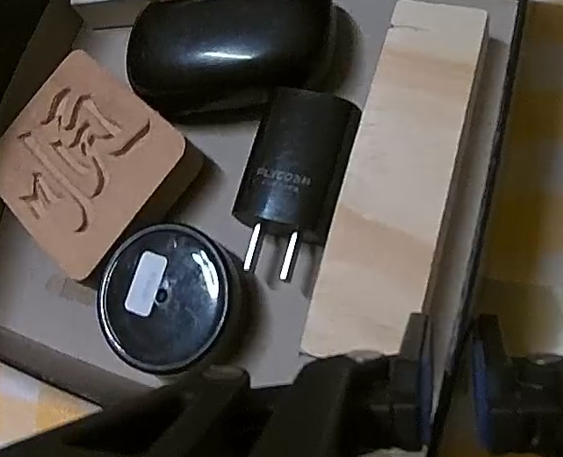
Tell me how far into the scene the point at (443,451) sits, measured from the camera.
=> Approximately 7.1 in.
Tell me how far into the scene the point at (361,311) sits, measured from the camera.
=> Approximately 7.3 in.
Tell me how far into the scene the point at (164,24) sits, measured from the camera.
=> Approximately 8.7 in.
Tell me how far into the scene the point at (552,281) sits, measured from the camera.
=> Approximately 7.4 in.
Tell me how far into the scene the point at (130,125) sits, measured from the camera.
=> Approximately 8.7 in.
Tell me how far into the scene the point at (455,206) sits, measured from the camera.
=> Approximately 7.5 in.
